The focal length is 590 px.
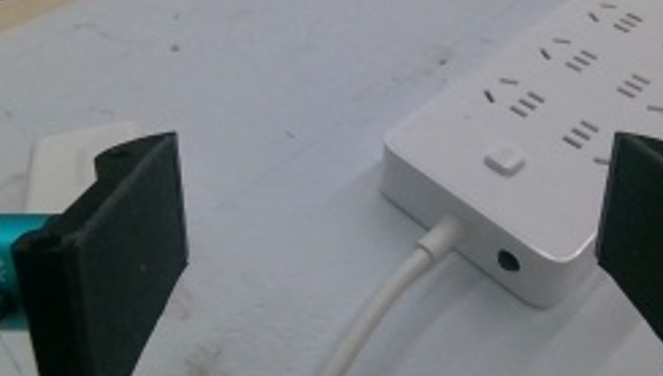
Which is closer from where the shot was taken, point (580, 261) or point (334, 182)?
point (580, 261)

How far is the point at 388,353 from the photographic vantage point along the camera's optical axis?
20.6cm

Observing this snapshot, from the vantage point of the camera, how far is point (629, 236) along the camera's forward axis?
0.307ft

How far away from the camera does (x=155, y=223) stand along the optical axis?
0.09m

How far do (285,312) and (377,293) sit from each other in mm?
36

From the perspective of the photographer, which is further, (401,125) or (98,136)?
(98,136)

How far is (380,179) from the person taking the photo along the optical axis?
25.8 cm

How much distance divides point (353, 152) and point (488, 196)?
0.08 metres

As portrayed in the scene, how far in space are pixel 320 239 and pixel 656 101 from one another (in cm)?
15.1

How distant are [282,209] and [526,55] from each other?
0.13 m

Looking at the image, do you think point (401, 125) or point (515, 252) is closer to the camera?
point (515, 252)

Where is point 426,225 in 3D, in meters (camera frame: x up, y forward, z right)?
(-0.015, 0.237, 0.038)

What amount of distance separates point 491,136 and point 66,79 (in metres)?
0.23

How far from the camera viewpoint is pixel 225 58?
0.32 m

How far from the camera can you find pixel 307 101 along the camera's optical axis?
0.29m

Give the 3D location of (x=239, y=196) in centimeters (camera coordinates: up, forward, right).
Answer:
(-0.3, 25.6, -4.0)

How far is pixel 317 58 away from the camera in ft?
1.04

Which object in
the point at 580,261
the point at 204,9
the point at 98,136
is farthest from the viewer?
the point at 204,9

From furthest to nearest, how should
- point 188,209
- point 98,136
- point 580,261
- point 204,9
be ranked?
point 204,9
point 98,136
point 188,209
point 580,261

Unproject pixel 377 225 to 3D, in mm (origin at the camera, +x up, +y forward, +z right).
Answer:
(-15, 242, 19)

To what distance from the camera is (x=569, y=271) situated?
199 mm

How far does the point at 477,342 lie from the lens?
0.21 metres

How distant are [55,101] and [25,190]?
0.06 m
